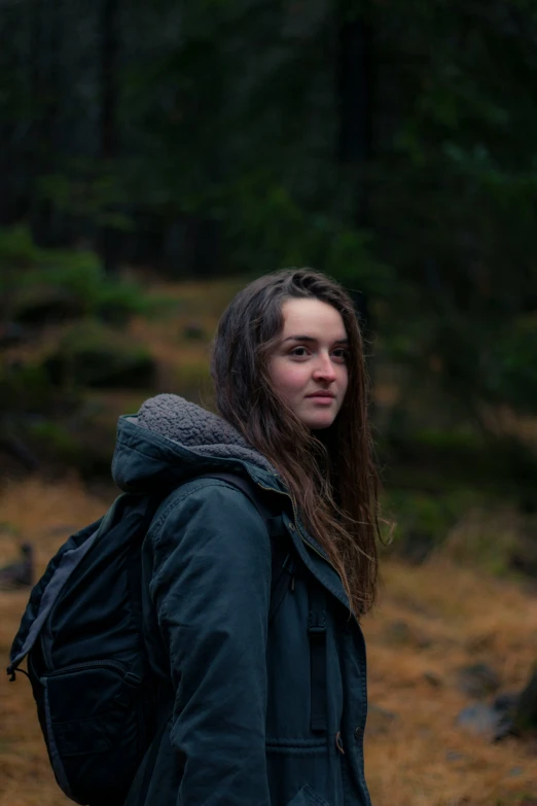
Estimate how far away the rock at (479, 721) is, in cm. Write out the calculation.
Edges: (457, 721), (500, 721)
Actual span ≈ 26.0 cm
Span in pixels = 500 − 457 = 43 px
Focal length ≈ 850 px
Depth = focal length × actual span / span in pixels = 850 × 26.0 / 43 = 514.0 cm
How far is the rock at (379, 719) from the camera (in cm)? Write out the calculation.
Edges: (374, 703), (374, 736)
Actual span ≈ 19.8 cm
Span in pixels = 736 − 703 = 33 px
Depth = focal length × actual span / span in pixels = 850 × 19.8 / 33 = 510.0 cm
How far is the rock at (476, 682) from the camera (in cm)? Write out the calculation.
Edges: (457, 680), (500, 680)
Actual span ≈ 29.8 cm
Span in pixels = 500 − 457 = 43 px
Depth = focal length × actual span / span in pixels = 850 × 29.8 / 43 = 589.1 cm
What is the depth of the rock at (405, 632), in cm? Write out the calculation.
Edges: (384, 634), (431, 641)
Actual span ≈ 36.6 cm
Span in pixels = √((431 − 384)² + (641 − 634)²) = 48 px
Depth = focal length × actual span / span in pixels = 850 × 36.6 / 48 = 648.1 cm
